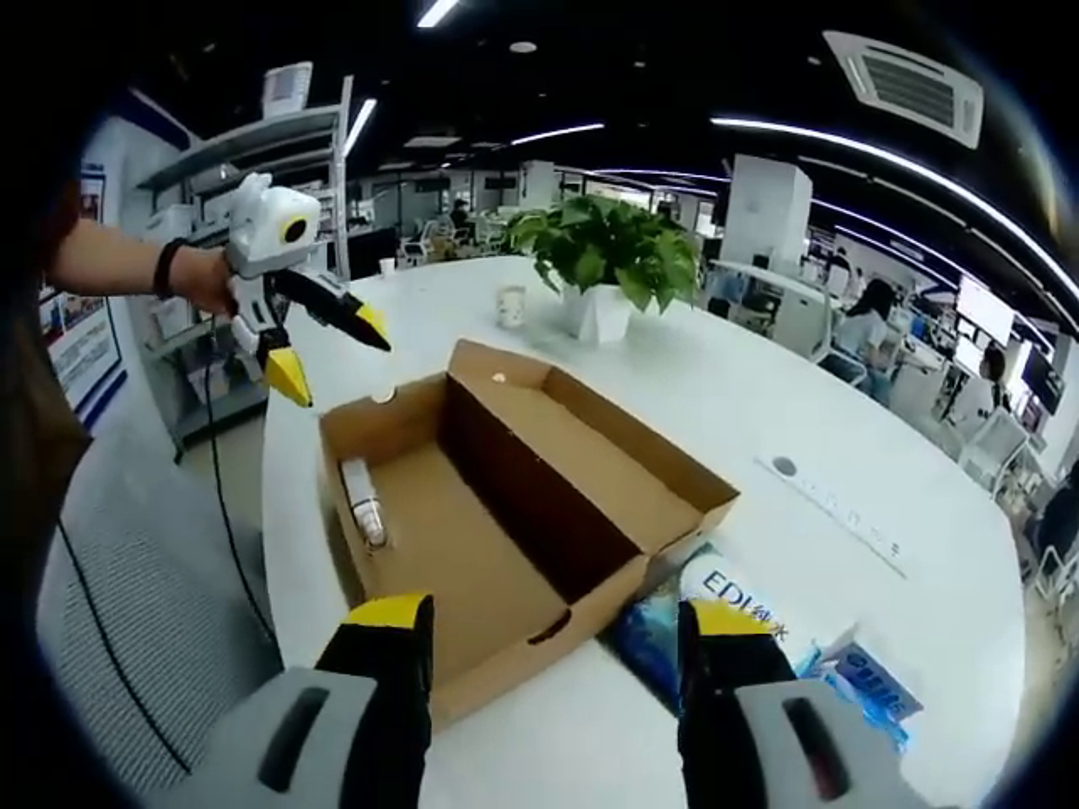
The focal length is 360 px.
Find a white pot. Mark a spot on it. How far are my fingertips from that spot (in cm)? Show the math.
Where the fingertips would meet: pixel (585, 578), depth ≈ 12.8 cm
White pot: pixel (597, 312), depth ≈ 65.9 cm
Ahead = object depth − fingertip depth = 65.9 − 12.8 = 53.1 cm
Right of the fingertips ≈ 7.1 cm
Down from the fingertips ≈ -29.1 cm
Distance = √(ahead² + right² + down²) = √(53.1² + 7.1² + (-29.1)²) = 61.0 cm
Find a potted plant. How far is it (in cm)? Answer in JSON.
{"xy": [619, 257], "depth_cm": 57.0}
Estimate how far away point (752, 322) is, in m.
3.418
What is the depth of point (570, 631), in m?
0.185
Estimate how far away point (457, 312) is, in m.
0.837
